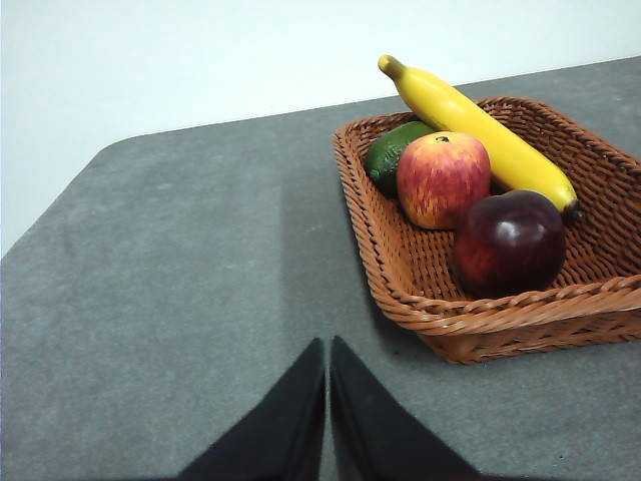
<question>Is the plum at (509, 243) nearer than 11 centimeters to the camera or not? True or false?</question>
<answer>False</answer>
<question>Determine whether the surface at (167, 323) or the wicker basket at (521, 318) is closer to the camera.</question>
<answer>I'd say the wicker basket at (521, 318).</answer>
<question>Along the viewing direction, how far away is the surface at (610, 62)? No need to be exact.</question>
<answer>It's about 71 centimeters away.</answer>
